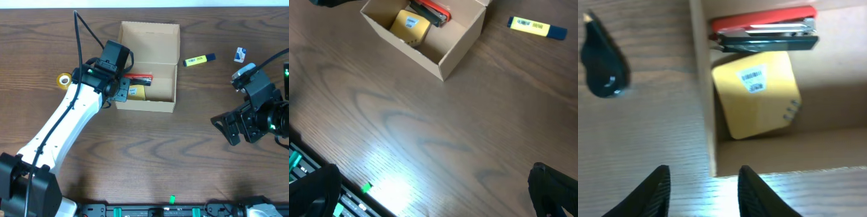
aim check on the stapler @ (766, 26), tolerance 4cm nope
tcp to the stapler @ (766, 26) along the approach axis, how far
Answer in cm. 14.0cm
